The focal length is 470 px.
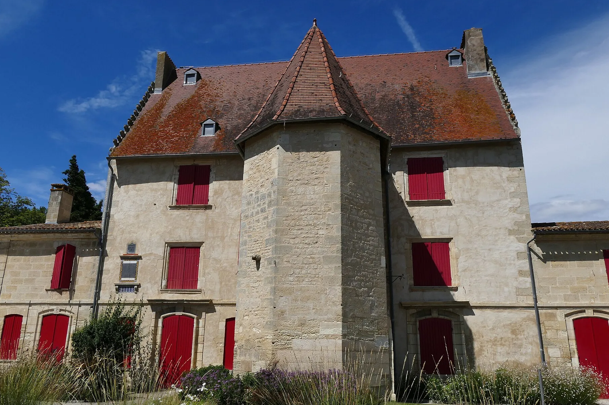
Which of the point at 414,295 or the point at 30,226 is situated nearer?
the point at 414,295

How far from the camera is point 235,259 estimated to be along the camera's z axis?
13.1 m

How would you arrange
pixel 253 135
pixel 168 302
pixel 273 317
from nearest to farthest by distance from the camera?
pixel 273 317, pixel 253 135, pixel 168 302

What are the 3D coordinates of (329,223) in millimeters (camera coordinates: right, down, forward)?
(489, 408, 9423)

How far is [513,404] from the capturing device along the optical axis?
4445mm

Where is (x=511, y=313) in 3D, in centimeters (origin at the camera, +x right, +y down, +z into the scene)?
(508, 272, 1171)

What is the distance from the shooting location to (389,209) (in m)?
13.0

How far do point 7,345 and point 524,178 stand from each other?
1470cm

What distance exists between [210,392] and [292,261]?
2761 mm

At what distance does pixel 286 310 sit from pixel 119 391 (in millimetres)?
3891

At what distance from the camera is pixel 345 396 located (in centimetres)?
474

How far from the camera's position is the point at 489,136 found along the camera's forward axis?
1278 centimetres

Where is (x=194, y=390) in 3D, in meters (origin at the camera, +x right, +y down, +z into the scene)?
(-1.99, 3.41, 8.61)

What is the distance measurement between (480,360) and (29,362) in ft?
31.8

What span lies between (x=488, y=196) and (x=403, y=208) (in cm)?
223

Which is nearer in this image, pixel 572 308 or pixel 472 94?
pixel 572 308

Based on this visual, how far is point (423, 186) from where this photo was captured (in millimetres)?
12939

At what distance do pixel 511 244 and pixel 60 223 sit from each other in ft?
43.5

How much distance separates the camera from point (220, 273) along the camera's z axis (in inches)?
513

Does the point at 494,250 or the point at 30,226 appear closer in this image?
the point at 494,250

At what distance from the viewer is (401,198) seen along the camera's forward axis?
12.9 meters

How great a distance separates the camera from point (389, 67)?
16.5 meters

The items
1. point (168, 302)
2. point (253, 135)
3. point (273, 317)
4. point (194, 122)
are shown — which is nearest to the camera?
point (273, 317)
